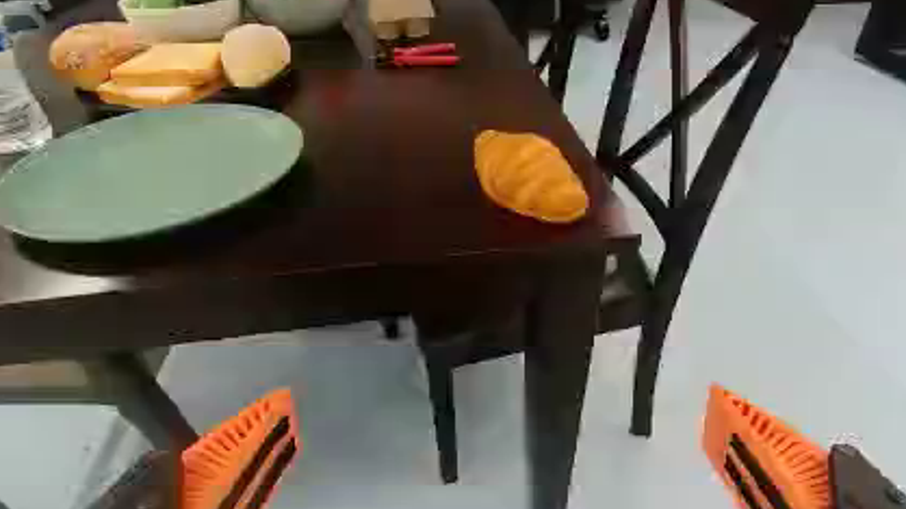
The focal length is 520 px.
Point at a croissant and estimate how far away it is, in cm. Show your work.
Location: (527, 174)
Endpoints: (476, 171), (580, 182)
Span in pixels = sqrt((580 - 476)^2 + (182 - 171)^2) = 105 px
Actual span ≈ 9.1 cm
Depth = focal length * actual span / span in pixels = 520 * 9.1 / 105 = 45.1 cm
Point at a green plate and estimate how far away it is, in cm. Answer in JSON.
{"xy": [141, 174], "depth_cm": 47.4}
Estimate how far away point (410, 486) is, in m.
0.980
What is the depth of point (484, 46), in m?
0.757
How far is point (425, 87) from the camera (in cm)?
64.3
